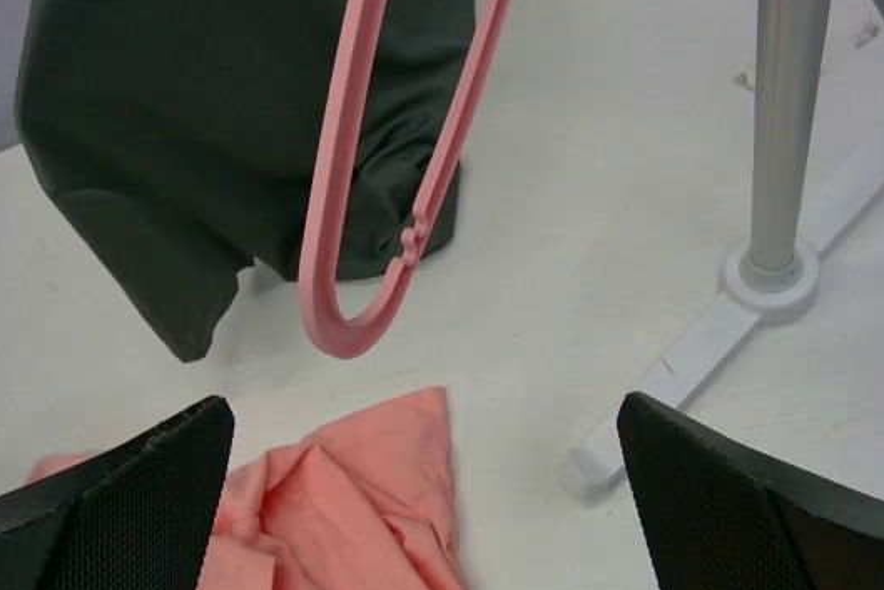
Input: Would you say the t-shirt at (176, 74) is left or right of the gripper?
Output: left
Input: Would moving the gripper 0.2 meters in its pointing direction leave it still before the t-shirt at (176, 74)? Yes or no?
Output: yes
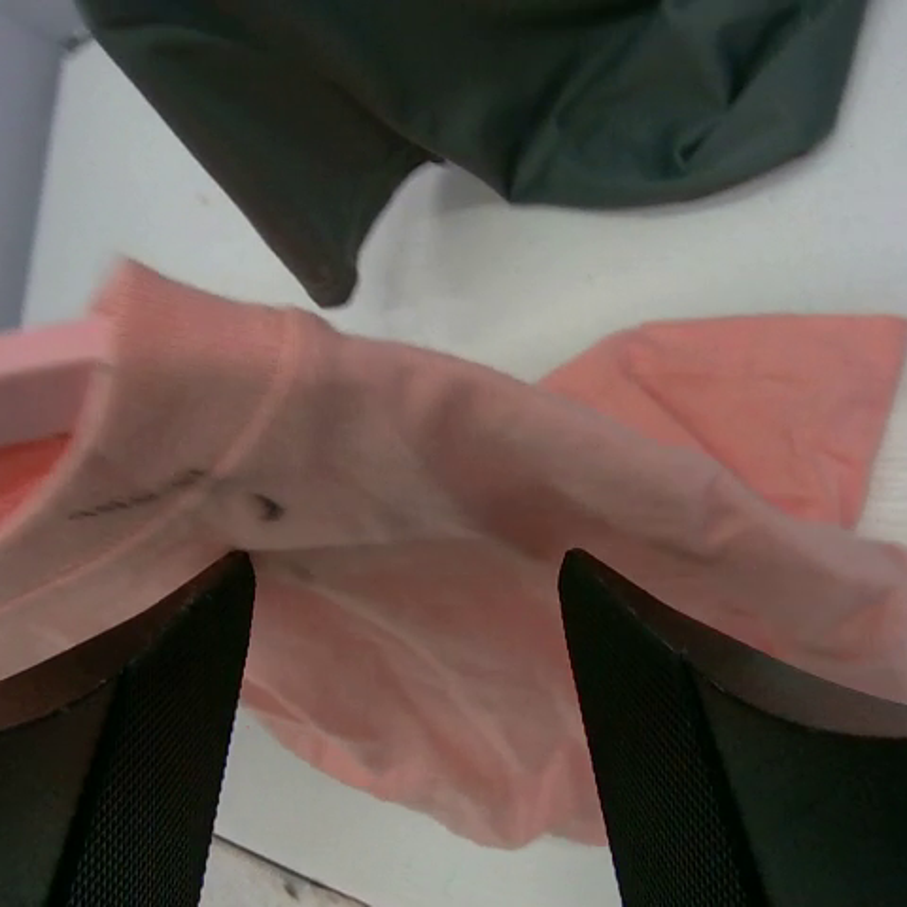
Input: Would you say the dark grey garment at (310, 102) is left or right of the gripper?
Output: left
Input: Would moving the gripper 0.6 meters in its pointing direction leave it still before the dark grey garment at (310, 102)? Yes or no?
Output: no
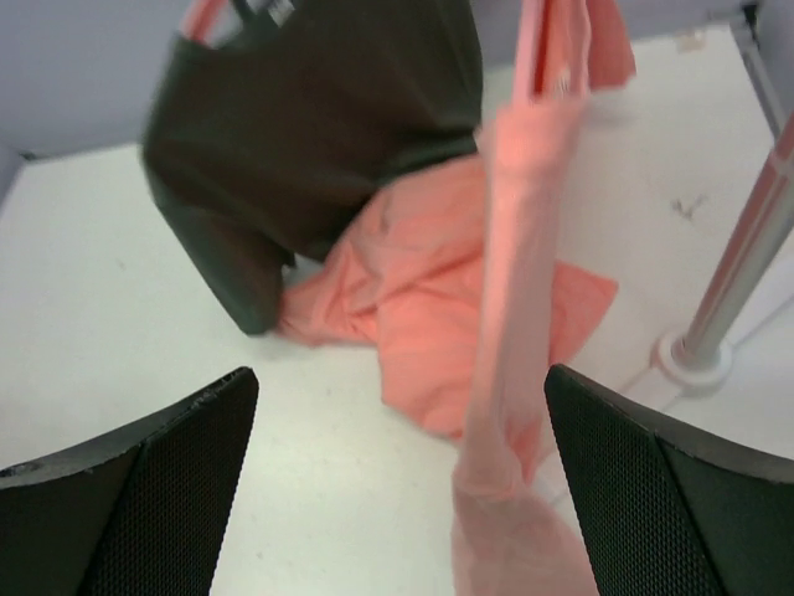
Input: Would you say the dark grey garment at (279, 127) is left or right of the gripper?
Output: left
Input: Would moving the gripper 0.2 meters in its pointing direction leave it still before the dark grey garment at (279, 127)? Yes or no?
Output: yes
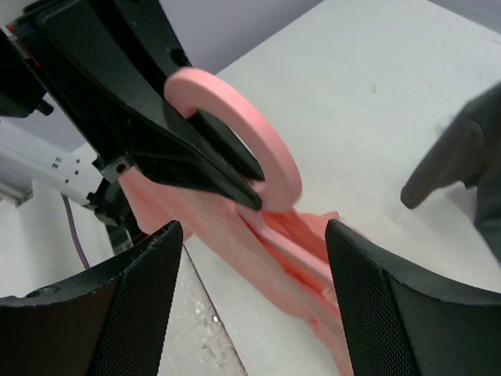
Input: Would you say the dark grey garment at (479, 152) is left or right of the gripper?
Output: right
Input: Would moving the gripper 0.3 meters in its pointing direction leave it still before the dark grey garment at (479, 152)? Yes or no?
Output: no
